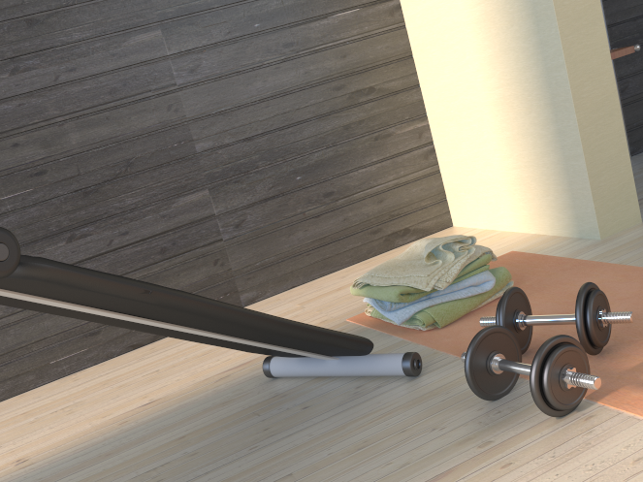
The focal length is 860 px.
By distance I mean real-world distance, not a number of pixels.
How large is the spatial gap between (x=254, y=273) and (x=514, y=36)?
1.32 metres

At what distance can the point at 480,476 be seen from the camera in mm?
1692

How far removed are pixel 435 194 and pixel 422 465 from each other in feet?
6.91

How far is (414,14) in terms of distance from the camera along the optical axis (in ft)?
11.7

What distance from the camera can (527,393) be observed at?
6.57 feet

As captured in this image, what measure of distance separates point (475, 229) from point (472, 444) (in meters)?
1.92

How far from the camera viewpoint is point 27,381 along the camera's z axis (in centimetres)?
306

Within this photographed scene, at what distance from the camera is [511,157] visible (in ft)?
10.9

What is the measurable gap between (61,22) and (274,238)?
1.14 m

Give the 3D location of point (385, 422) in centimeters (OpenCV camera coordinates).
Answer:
(15, 43, 204)

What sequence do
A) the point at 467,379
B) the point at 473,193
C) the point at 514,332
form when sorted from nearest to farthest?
the point at 467,379, the point at 514,332, the point at 473,193

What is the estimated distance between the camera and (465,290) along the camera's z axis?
2614mm

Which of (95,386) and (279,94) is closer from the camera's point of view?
(95,386)

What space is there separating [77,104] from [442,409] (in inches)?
70.7

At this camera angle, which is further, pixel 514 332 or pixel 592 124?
pixel 592 124

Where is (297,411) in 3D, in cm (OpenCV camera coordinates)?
(-6, 45, 224)

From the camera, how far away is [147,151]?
3.19 m

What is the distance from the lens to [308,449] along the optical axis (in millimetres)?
2005

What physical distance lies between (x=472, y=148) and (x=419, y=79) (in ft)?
1.34

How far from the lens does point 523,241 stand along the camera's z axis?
3.27 meters

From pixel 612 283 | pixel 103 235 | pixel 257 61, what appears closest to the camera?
pixel 612 283

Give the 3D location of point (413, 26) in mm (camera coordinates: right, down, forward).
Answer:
(380, -887, 3600)

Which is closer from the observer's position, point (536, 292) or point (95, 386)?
point (536, 292)
